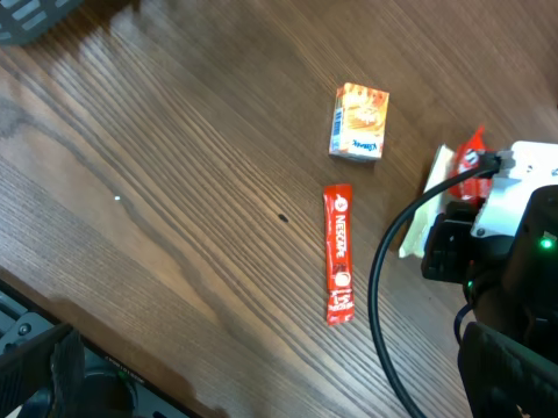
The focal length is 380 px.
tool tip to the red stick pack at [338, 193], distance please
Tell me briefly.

The gap is 13.0 inches.

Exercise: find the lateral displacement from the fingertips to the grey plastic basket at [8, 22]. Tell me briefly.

Estimate: 7.5 inches left.

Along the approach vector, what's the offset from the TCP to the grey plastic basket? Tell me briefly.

Around 9.1 inches to go.

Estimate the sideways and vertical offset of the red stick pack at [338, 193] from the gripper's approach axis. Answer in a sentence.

It's 2.9 inches right and 3.7 inches down in the gripper's frame.

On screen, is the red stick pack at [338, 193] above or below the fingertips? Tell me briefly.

The red stick pack at [338, 193] appears above the fingertips in the picture.

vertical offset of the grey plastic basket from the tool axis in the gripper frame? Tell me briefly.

I'd say 3.0 inches up.

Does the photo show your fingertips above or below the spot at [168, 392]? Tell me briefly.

The fingertips appear above the spot at [168, 392] in the photo.

